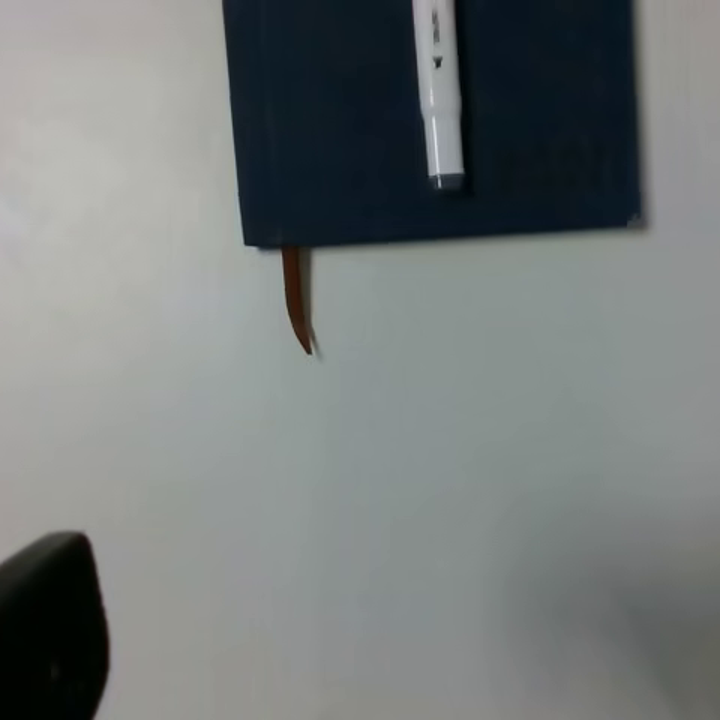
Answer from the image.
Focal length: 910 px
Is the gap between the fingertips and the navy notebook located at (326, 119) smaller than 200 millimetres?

no

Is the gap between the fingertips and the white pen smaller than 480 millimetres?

yes

